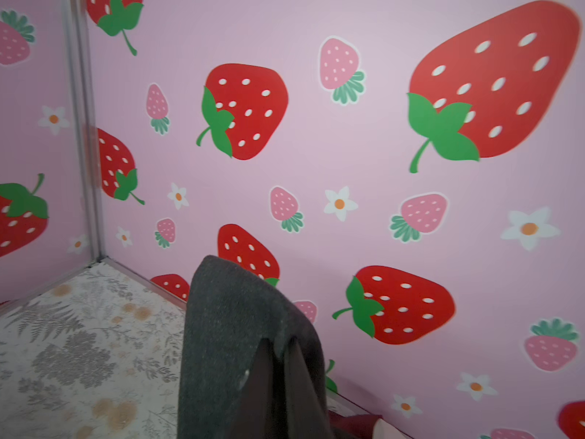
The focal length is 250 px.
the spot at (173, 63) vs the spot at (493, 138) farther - the spot at (173, 63)
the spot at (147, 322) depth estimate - 60.6cm
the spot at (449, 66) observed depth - 35.2cm
